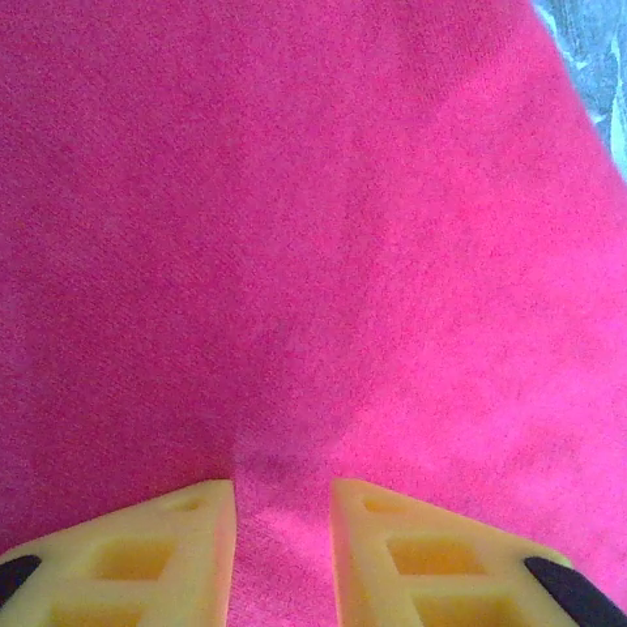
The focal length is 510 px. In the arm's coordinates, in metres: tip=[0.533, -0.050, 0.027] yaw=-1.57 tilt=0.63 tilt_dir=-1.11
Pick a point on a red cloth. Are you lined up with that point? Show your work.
Red cloth: at (280, 247)
Spot straight below the gripper: (263, 493)
Offset right in the picture ≈ 0.002 m
Offset up in the picture ≈ 0.047 m
Picture right, in the arm's axes = (cos(yaw), sin(yaw)) = (cos(-1.57), sin(-1.57)) = (0.001, -1.000)
Picture up, in the arm's axes = (-sin(yaw), cos(yaw)) = (1.000, 0.001)
Move = offset right × picture right + offset up × picture up = 0.002 × (0.001, -1.000) + 0.047 × (1.000, 0.001) = (0.047, -0.002) m
Target = tip + move = (0.533, -0.050) + (0.047, -0.002) = (0.580, -0.052) m
Distance to move = √(0.047² + (-0.002)²) = 0.047 m
Lined up (within 0.02 m)? 0.047 ≥ 0.02, so no
